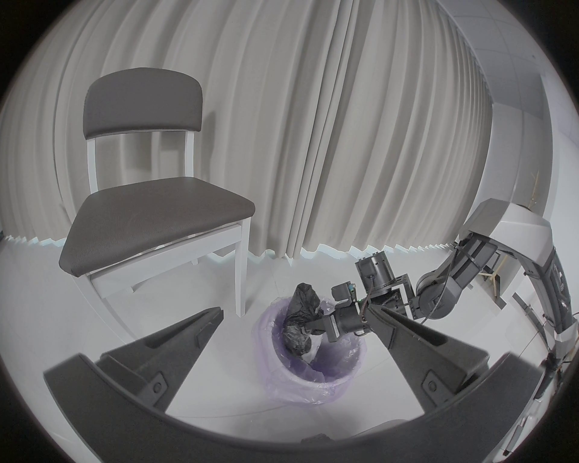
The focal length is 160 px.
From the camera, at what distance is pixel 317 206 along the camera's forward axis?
85.5 centimetres

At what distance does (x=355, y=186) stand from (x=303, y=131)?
46.1 centimetres

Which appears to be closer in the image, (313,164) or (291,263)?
(313,164)

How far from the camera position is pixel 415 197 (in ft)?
3.44

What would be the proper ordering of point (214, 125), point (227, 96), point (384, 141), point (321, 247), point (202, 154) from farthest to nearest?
point (321, 247)
point (384, 141)
point (202, 154)
point (214, 125)
point (227, 96)

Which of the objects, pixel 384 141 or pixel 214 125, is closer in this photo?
pixel 214 125

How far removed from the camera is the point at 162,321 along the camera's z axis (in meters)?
0.41

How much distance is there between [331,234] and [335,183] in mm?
372

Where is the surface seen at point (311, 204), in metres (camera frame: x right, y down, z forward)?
(0.110, -0.139, 0.766)

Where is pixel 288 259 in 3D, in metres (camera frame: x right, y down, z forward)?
(-0.007, 0.164, 0.919)

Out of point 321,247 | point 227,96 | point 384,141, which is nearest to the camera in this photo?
point 227,96

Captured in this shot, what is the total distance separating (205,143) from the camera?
1.870ft

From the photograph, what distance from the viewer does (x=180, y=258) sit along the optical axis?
0.825 ft

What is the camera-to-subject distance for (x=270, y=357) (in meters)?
0.25

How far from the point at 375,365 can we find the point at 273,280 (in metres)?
0.58

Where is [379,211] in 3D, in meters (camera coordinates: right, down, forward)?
(0.603, -0.138, 0.952)

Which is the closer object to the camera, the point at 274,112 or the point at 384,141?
the point at 274,112

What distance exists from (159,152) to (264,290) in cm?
73.6

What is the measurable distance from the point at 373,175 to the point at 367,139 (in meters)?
0.21

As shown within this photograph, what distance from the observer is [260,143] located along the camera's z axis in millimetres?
597

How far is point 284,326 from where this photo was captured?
330mm

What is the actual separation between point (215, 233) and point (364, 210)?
86.5cm

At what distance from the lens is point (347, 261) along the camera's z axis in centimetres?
102.7
